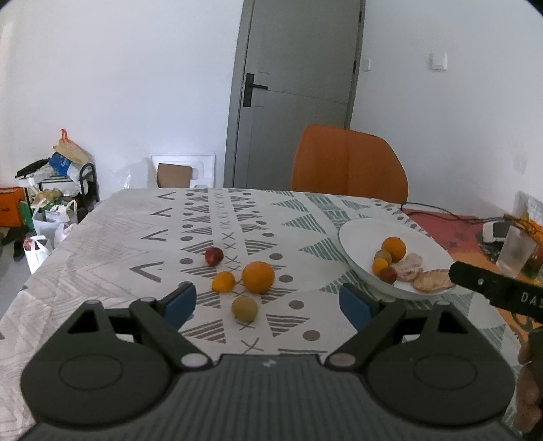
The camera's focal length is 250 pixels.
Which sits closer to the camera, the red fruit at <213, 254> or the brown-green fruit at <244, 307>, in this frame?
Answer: The brown-green fruit
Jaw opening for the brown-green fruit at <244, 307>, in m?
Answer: Around 0.027 meters
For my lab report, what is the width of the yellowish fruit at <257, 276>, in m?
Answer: Around 0.037 meters
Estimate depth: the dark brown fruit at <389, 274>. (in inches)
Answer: Around 12.2 inches
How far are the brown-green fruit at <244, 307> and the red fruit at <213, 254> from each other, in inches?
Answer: Around 3.9 inches
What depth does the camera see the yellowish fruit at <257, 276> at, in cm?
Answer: Around 28.3 centimeters
